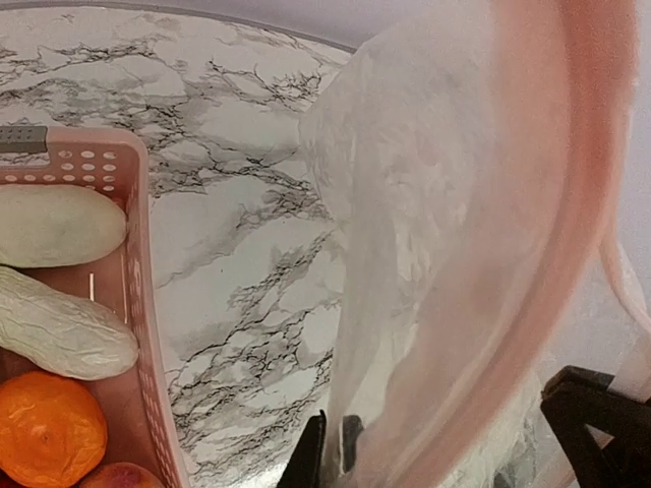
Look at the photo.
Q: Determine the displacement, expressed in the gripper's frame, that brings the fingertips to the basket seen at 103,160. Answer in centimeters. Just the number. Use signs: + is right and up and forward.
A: [-14.4, 6.5, 12.1]
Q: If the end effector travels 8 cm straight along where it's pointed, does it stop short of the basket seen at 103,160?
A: Yes
